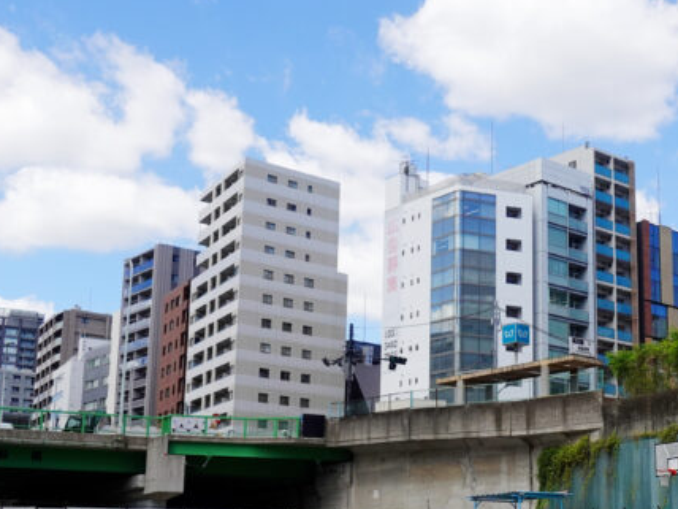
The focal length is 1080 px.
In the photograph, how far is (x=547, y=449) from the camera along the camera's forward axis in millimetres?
47750

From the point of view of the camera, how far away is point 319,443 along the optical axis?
5666 cm

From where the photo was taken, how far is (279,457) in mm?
57722

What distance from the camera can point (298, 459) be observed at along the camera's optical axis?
5820 centimetres

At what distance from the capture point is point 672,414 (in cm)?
4007

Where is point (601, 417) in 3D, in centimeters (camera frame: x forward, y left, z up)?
(4494, -1118, -696)

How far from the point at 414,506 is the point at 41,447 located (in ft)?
61.6

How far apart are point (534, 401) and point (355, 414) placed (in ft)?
39.2

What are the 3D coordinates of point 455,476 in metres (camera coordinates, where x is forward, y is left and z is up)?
(52.14, -5.68, -10.88)

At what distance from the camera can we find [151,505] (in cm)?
5875

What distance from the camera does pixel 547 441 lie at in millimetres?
47932

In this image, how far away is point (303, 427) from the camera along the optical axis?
189 ft

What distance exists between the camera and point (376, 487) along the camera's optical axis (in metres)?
55.9

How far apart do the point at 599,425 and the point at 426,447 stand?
11.3 metres

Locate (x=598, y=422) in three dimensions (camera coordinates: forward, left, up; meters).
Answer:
(45.00, -11.06, -7.17)
